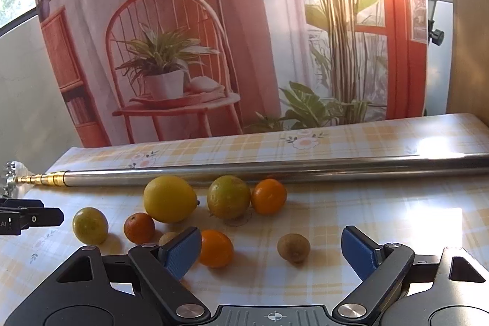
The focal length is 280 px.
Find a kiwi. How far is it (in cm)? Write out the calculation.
Location: (293, 246)
Opposite edges: (282, 236), (305, 258)
Size in the image = sqrt((305 - 282)^2 + (258 - 236)^2) = 32 px
True size ≈ 2.9 cm
Distance = focal length * true size / size in the image = 280 * 2.9 / 32 = 25.4 cm
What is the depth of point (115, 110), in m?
0.85
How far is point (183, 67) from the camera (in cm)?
71.7
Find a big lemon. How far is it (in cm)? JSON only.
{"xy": [169, 198], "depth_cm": 28.7}
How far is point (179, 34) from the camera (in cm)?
65.7
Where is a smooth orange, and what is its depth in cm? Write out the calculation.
Location: (269, 195)
Opposite edges: (269, 178), (269, 214)
Size in the image = 214 - 178 = 36 px
True size ≈ 3.8 cm
Distance = focal length * true size / size in the image = 280 * 3.8 / 36 = 29.6 cm
